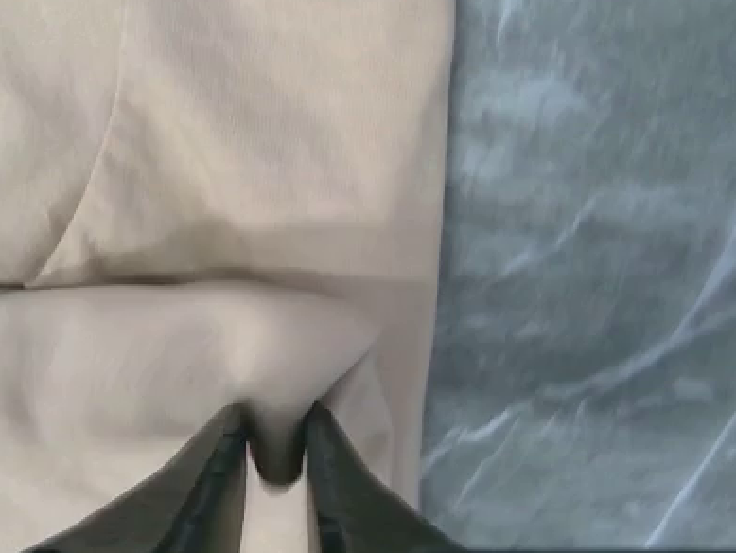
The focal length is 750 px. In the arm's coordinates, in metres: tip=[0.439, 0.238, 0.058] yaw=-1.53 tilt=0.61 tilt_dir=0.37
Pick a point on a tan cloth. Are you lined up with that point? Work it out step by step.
Tan cloth: pixel (78, 93)
Spot straight below the gripper: (282, 410)
Error right in the picture: about -0.051 m
Error up in the picture: about 0.063 m
Picture right, in the arm's axes = (cos(yaw), sin(yaw)) = (cos(-1.53), sin(-1.53)) = (0.041, -0.999)
Picture up, in the arm's axes = (-sin(yaw), cos(yaw)) = (0.999, 0.041)
Move = error right * picture right + error up * picture up = -0.051 * (0.041, -0.999) + 0.063 * (0.999, 0.041) = (0.061, 0.054) m
New position = tip + move = (0.439, 0.238) + (0.061, 0.054) = (0.500, 0.292) m
Distance to move = sqrt(0.061^2 + 0.054^2) = 0.081 m
Lined up (within 0.02 m)? 0.081 >= 0.02, so no
